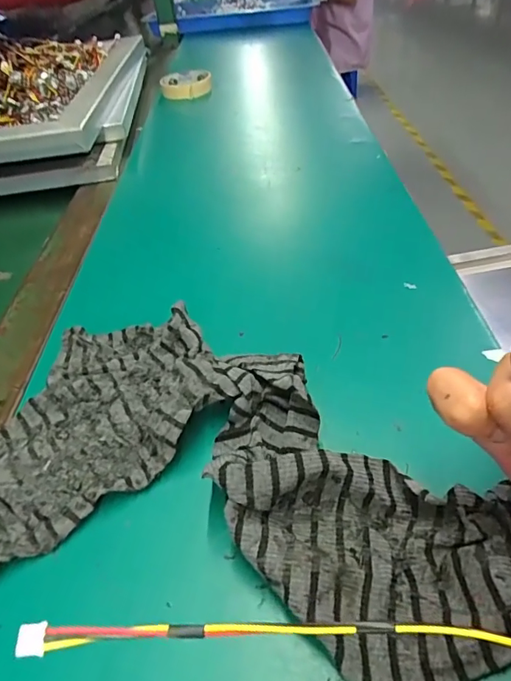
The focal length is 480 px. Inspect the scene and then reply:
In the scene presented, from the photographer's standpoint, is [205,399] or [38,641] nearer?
[38,641]

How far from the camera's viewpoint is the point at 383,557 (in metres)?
0.203

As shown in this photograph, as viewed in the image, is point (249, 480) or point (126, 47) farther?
point (126, 47)

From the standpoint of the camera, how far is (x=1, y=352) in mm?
347

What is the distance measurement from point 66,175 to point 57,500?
0.426 m

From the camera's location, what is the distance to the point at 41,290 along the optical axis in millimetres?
402

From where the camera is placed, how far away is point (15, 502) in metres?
0.240

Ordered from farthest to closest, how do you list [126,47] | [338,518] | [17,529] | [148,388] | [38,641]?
[126,47] > [148,388] > [17,529] > [338,518] > [38,641]

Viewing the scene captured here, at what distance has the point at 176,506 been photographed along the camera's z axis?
0.241 metres

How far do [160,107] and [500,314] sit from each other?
2.284 ft

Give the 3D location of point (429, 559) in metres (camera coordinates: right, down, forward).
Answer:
(0.072, 0.091, 0.201)

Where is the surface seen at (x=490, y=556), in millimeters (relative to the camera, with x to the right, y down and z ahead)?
(91, 83, 186)

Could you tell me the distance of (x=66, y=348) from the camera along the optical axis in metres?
0.325

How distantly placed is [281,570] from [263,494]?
0.098 ft

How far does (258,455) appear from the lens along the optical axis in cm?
24.1

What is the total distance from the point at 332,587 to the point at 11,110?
2.073 ft

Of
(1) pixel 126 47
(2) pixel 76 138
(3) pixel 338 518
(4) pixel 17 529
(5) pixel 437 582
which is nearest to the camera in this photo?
(5) pixel 437 582

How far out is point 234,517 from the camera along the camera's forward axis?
20.7 centimetres

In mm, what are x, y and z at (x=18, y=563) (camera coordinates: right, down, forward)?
(-110, 103, 224)

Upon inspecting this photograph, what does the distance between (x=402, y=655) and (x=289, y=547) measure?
5.5 centimetres

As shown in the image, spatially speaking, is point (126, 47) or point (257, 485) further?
point (126, 47)

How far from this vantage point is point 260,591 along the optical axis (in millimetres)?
206

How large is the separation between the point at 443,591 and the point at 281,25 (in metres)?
1.265
